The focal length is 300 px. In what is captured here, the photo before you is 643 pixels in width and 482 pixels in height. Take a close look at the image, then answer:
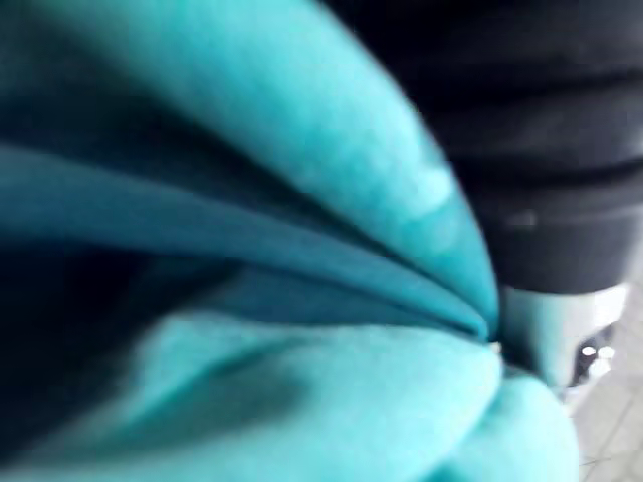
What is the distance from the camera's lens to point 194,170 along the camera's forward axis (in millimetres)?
43

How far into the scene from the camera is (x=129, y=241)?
0.139 feet

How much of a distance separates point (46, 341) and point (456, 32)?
0.251 ft

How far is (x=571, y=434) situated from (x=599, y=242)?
0.163ft

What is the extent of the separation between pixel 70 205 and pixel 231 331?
1.04 inches

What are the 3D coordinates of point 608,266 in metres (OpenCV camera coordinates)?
(0.059, 0.003, 0.064)

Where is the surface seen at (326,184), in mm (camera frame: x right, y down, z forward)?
(0, -10, 46)

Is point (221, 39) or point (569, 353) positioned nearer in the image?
point (221, 39)

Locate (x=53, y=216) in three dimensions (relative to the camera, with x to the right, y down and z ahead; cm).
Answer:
(-3.5, -0.4, 3.8)

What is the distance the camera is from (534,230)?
0.061 m

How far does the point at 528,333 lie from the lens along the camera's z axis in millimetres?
77

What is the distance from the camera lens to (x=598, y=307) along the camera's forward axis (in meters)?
0.071

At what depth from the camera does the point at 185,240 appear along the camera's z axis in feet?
0.144

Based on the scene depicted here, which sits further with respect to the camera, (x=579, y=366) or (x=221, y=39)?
(x=579, y=366)

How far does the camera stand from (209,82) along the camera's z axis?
0.039 m

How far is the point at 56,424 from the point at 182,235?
25 mm

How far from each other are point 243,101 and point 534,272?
0.067 m

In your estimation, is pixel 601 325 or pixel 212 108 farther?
pixel 601 325

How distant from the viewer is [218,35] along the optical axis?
0.036m

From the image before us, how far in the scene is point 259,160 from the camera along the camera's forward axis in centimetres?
4.4

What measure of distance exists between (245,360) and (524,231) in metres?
0.058
